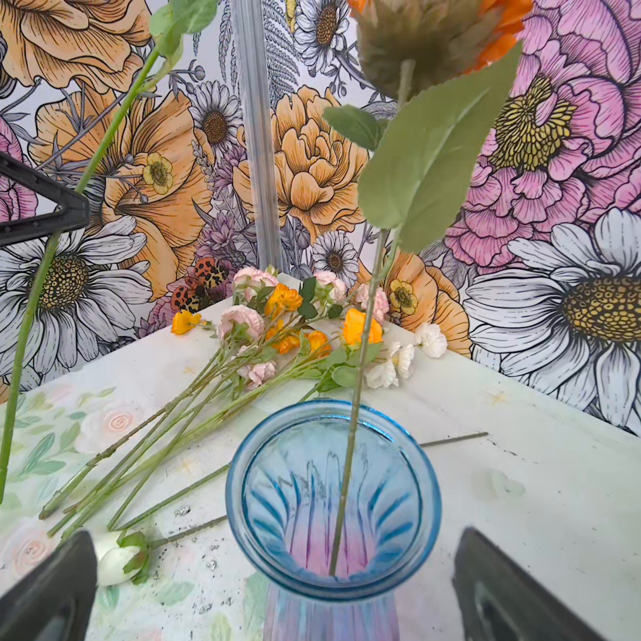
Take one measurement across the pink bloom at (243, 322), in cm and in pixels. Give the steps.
Real size ~ 7.2 cm
Edges: (220, 323), (263, 322)
Apparent size = sqrt((263 - 220)**2 + (323 - 322)**2) = 43 px
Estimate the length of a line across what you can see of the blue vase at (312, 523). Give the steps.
Real size ~ 9.3 cm
Edges: (230, 523), (439, 523)
Apparent size = 439 - 230 = 209 px
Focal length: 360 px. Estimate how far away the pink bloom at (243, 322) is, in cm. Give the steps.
Distance from the camera = focal length * real size / apparent size = 360 * 7.2 / 43 = 60.3 cm
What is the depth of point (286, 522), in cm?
20.6
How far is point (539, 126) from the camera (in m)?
0.413
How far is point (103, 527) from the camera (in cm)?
40.7
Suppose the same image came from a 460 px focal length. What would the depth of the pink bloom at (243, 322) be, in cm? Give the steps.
Distance from the camera = focal length * real size / apparent size = 460 * 7.2 / 43 = 77.0 cm
